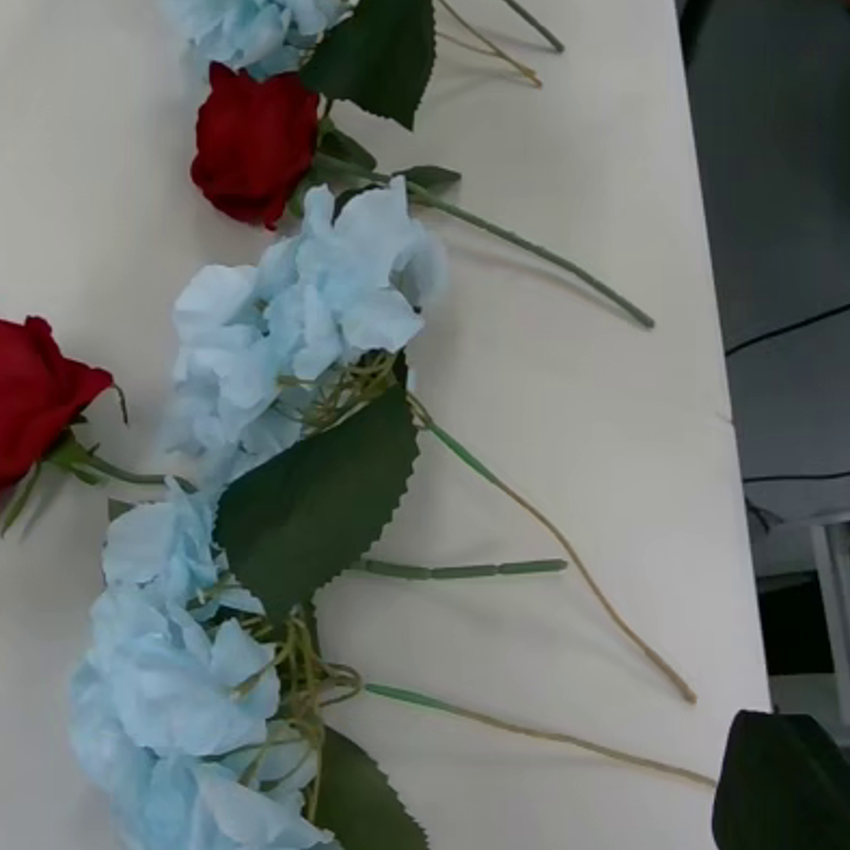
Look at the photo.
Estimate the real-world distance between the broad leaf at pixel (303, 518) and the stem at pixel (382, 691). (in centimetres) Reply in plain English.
In the real scene, the broad leaf at pixel (303, 518) and the stem at pixel (382, 691) are separated by 11.4 centimetres, point to point.
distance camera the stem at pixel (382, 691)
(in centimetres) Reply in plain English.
The depth of the stem at pixel (382, 691) is 37.3 centimetres.
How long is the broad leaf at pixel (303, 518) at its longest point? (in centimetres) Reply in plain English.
Physically, the broad leaf at pixel (303, 518) is about 8.4 centimetres in length.
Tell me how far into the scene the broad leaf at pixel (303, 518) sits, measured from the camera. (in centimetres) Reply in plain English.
The estimated depth of the broad leaf at pixel (303, 518) from the camera is 31.3 centimetres.
